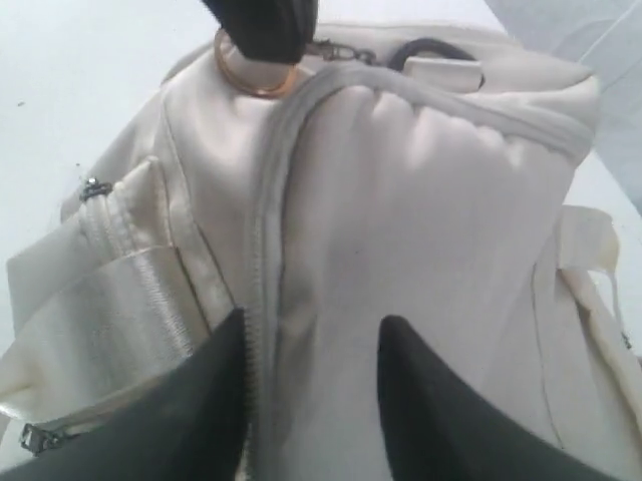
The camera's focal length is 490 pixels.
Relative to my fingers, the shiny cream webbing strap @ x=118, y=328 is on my left.
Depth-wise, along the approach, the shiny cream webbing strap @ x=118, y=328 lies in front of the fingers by 2.8cm.
